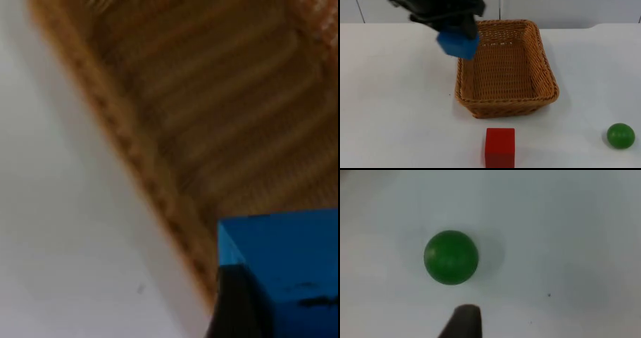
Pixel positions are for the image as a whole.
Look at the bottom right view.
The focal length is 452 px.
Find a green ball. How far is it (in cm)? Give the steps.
Location: (450, 257)
Edge pixels: (423, 257), (478, 257)
Apparent size = 478 − 423 = 55 px
True size ≈ 4.3 cm
Distance = focal length × true size / apparent size = 452 × 4.3 / 55 = 35.3 cm
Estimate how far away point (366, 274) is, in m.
0.383
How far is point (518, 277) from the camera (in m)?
0.374
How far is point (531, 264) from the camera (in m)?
0.377
